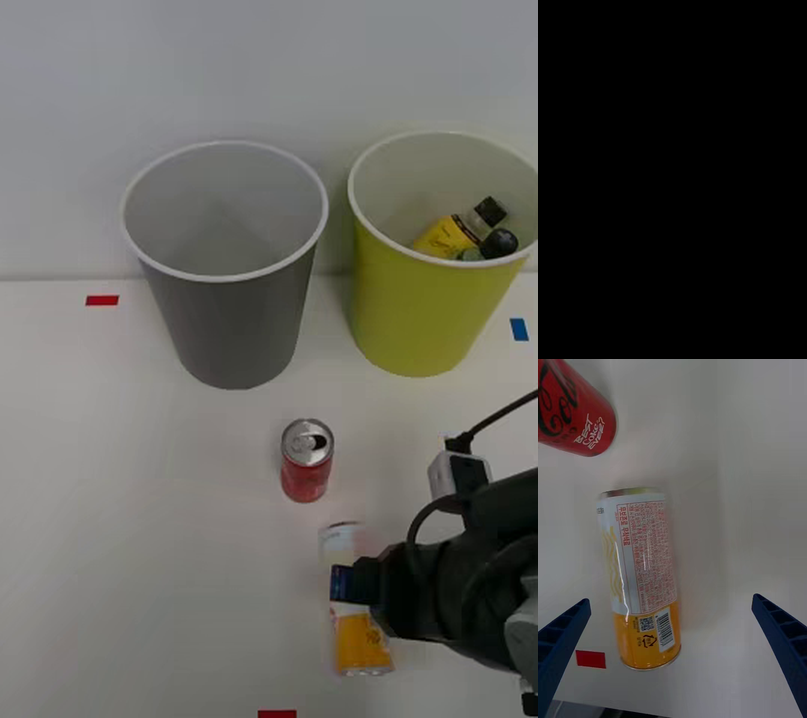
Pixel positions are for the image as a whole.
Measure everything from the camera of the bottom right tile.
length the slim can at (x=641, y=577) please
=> About 0.130 m.
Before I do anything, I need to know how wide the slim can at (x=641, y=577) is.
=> About 0.050 m.
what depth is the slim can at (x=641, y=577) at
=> About 0.152 m.
